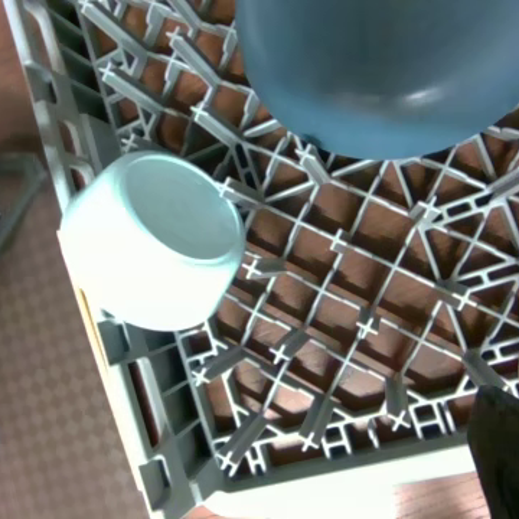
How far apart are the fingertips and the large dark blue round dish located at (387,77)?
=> around 220 mm
